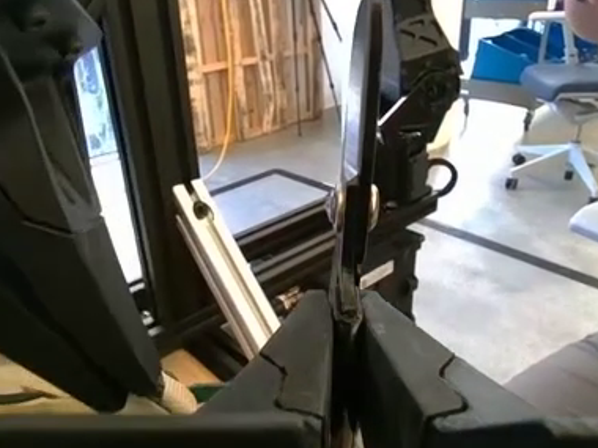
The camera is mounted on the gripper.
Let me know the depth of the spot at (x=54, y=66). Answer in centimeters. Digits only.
10.7
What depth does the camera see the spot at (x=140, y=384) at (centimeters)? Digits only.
10.0
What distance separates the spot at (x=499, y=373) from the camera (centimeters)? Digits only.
145.0
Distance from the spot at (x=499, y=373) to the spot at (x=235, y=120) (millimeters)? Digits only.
2472
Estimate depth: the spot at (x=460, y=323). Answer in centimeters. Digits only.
166.1
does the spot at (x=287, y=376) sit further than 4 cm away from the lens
Yes
